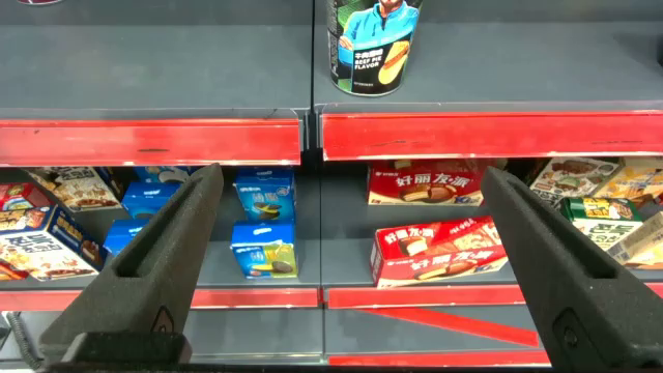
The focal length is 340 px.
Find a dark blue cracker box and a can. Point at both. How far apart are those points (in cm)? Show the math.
Dark blue cracker box: pixel (263, 182), depth ≈ 58.3 cm
Can: pixel (371, 25), depth ≈ 26.4 cm
Difference in the image plane ≈ 19.0 cm
Depth difference = 58.3 − 26.4 = 31.9 cm
Straight-line distance = √(difference in the image plane² + depth difference²) = √(19.0² + 31.9²) = 37.1 cm
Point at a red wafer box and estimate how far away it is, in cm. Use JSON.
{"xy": [436, 252], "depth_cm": 54.7}
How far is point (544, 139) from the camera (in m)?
0.30
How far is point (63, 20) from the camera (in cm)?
37.4
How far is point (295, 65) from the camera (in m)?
0.33
